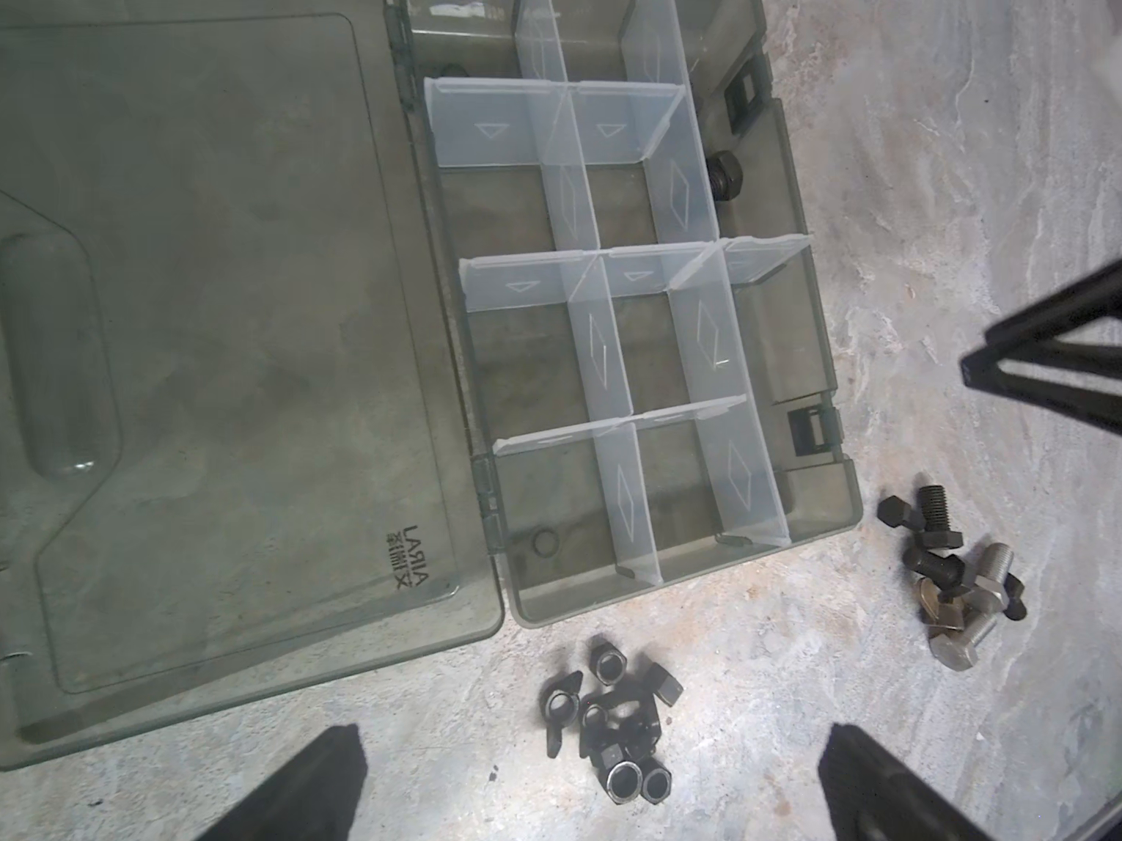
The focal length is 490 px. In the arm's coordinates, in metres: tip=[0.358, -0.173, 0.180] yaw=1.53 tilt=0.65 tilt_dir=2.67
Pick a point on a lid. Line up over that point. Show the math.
Lid: pixel (179, 342)
Spot straight below the gripper: (497, 622)
Offset right in the image: about -0.139 m
Offset up in the image: about 0.118 m
Image right, in the arm's axes = (cos(yaw), sin(yaw)) = (cos(1.53), sin(1.53)) = (0.041, 0.999)
Image up, in the arm's axes = (-sin(yaw), cos(yaw)) = (-0.999, 0.041)
Move = offset right * image right + offset up * image up = -0.139 * (0.041, 0.999) + 0.118 * (-0.999, 0.041) = (-0.124, -0.134) m
New position = tip + move = (0.358, -0.173) + (-0.124, -0.134) = (0.234, -0.307) m
Length of the move = sqrt((-0.124)^2 + (-0.134)^2) = 0.183 m
Lined up before moving (within 0.02 m)? 0.183 >= 0.02, so no
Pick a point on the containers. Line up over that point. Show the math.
Containers: pixel (602, 358)
Spot straight below the gripper: (497, 622)
Offset right in the image: about 0.049 m
Offset up in the image: about 0.118 m
Image right, in the arm's axes = (cos(yaw), sin(yaw)) = (cos(1.53), sin(1.53)) = (0.041, 0.999)
Image up, in the arm's axes = (-sin(yaw), cos(yaw)) = (-0.999, 0.041)
Move = offset right * image right + offset up * image up = 0.049 * (0.041, 0.999) + 0.118 * (-0.999, 0.041) = (-0.116, 0.054) m
New position = tip + move = (0.358, -0.173) + (-0.116, 0.054) = (0.242, -0.119) m
Length of the move = sqrt((-0.116)^2 + 0.054^2) = 0.128 m
Lined up before moving (within 0.02 m)? 0.128 >= 0.02, so no
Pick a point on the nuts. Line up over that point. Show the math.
Nuts: pixel (614, 723)
Spot straight below the gripper: (497, 622)
Offset right in the image: about 0.068 m
Offset up in the image: about -0.058 m
Image right, in the arm's axes = (cos(yaw), sin(yaw)) = (cos(1.53), sin(1.53)) = (0.041, 0.999)
Image up, in the arm's axes = (-sin(yaw), cos(yaw)) = (-0.999, 0.041)
Move = offset right * image right + offset up * image up = 0.068 * (0.041, 0.999) + (-0.058) * (-0.999, 0.041) = (0.061, 0.066) m
New position = tip + move = (0.358, -0.173) + (0.061, 0.066) = (0.419, -0.107) m
Length of the move = sqrt(0.061^2 + 0.066^2) = 0.090 m
Lined up before moving (within 0.02 m)? 0.090 >= 0.02, so no
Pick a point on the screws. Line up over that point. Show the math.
Screws: pixel (957, 581)
Spot straight below the gripper: (497, 622)
Offset right in the image: about 0.308 m
Offset up in the image: about 0.006 m
Image right, in the arm's axes = (cos(yaw), sin(yaw)) = (cos(1.53), sin(1.53)) = (0.041, 0.999)
Image up, in the arm's axes = (-sin(yaw), cos(yaw)) = (-0.999, 0.041)
Move = offset right * image right + offset up * image up = 0.308 * (0.041, 0.999) + 0.006 * (-0.999, 0.041) = (0.007, 0.308) m
New position = tip + move = (0.358, -0.173) + (0.007, 0.308) = (0.365, 0.135) m
Length of the move = sqrt(0.007^2 + 0.308^2) = 0.308 m
Lined up before moving (within 0.02 m)? 0.308 >= 0.02, so no
